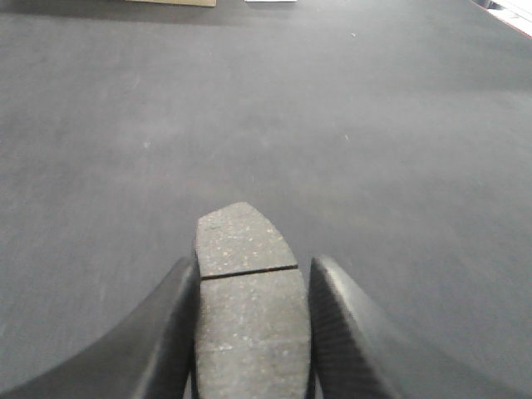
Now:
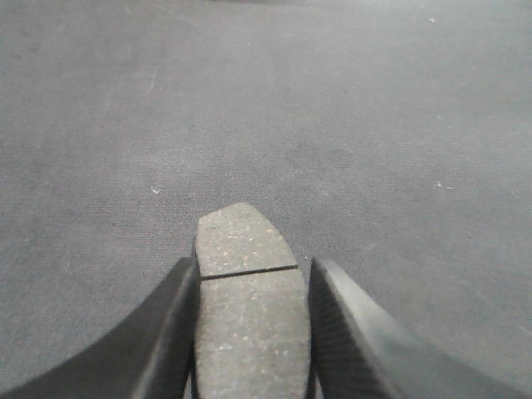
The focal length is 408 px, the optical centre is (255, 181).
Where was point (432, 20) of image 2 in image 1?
[353, 34]
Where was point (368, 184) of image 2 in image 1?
[297, 139]
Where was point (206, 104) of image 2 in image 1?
[179, 93]
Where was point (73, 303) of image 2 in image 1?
[96, 208]
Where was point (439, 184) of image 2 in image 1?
[347, 138]
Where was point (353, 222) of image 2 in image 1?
[285, 160]
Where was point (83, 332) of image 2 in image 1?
[105, 222]
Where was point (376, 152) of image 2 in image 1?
[304, 120]
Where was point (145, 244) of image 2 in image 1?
[142, 176]
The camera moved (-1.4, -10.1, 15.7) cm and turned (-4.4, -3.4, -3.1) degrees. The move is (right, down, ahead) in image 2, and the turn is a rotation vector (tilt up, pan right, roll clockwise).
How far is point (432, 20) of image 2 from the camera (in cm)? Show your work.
In image 1: (353, 34)
Lens distortion: small
Without the rotation = (353, 34) rotated by (4.4, 3.4, 3.1) degrees = (392, 1)
Shift in x = 392 - 432 = -40 px
Pixels from centre = 392 - 255 = 137 px
Depth = (focal length * move right - pixels from centre * move ahead) / shift = (408 * (-1.4) - 137 * 15.7) / (-40) = (-571.2 - 2150.9) / (-40) = -2722.1 / (-40) = 68.1 cm
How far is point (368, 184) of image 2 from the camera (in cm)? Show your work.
In image 1: (297, 139)
Lens distortion: small
Without the rotation = (297, 139) rotated by (4.4, 3.4, 3.1) degrees = (325, 110)
Shift in y = 110 - 184 = -74 px
Pixels from centre = 110 - 181 = -71 px
Depth = (focal length * move down - pixels from centre * move ahead) / shift = (408 * (-10.1) - (-71) * 15.7) / (-74) = (-4120.8 - (-1114.7)) / (-74) = -3006.1 / (-74) = 40.6 cm
